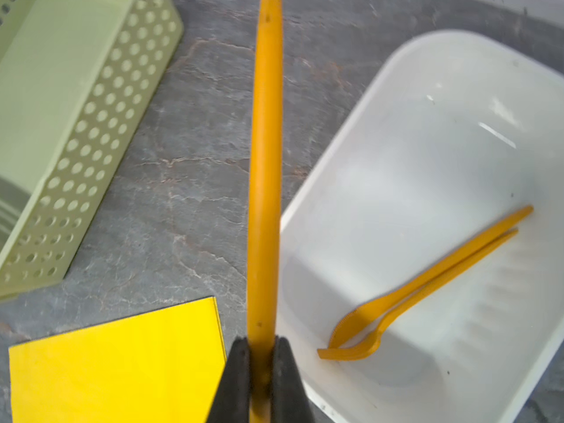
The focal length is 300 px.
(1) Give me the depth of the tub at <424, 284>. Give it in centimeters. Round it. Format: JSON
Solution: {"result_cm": 25}
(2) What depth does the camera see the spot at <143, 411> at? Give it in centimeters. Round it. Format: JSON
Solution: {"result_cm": 26}
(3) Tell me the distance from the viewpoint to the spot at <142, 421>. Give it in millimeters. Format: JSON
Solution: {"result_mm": 256}
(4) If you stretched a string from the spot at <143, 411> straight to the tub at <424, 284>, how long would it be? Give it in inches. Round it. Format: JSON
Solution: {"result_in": 10}
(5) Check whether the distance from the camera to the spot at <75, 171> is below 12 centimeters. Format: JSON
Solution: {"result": false}
